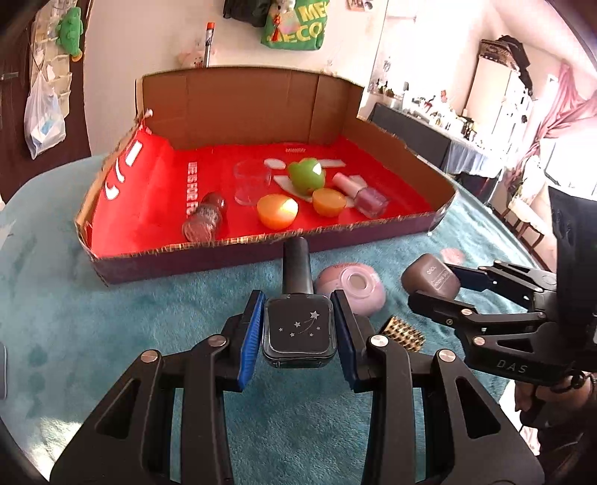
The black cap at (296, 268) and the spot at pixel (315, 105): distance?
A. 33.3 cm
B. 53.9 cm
A.
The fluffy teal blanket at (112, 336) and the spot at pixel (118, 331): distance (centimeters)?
0.6 cm
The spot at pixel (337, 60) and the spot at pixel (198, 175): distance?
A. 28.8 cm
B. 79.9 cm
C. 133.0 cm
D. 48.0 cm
C.
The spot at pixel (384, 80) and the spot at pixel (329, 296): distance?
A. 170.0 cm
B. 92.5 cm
A.
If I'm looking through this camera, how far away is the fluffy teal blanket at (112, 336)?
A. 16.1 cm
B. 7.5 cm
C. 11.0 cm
C.
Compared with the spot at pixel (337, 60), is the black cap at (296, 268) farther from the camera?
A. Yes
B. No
B.
